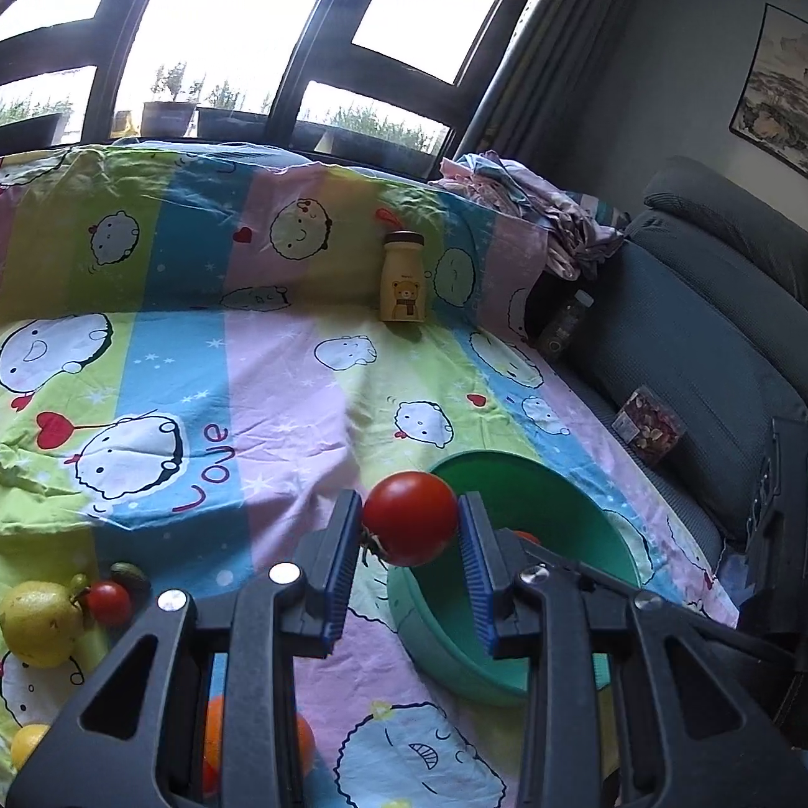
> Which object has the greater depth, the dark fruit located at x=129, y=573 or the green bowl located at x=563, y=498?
green bowl
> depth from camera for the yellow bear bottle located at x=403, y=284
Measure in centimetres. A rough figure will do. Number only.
53
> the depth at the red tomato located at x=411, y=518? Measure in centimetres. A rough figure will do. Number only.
11
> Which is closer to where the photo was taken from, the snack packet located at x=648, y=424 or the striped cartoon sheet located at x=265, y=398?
striped cartoon sheet
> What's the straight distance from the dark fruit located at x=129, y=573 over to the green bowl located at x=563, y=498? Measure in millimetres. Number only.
343
